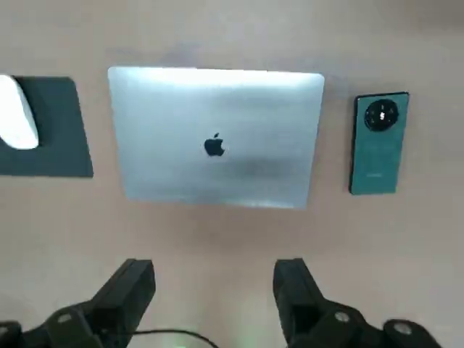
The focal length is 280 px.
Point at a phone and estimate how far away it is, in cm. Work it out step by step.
Position in the image: (380, 114)
Edges: (376, 193), (382, 94)
Size in pixels = √((382 - 376)² + (193 - 94)²) = 99 px
Real size ≈ 15.0 cm
Distance = focal length × real size / size in pixels = 280 × 15.0 / 99 = 42.4 cm
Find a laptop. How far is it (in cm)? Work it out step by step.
Position in the image: (206, 135)
Edges: (115, 133), (316, 141)
Size in pixels = √((316 - 115)² + (141 - 133)²) = 201 px
Real size ≈ 30.7 cm
Distance = focal length × real size / size in pixels = 280 × 30.7 / 201 = 42.8 cm
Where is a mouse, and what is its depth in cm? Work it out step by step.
Position in the image: (18, 128)
Edges: (19, 85), (19, 149)
Size in pixels = 149 - 85 = 64 px
Real size ≈ 10.1 cm
Distance = focal length × real size / size in pixels = 280 × 10.1 / 64 = 44.2 cm
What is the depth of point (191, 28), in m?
0.375
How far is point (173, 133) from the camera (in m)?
0.427
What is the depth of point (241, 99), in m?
0.401
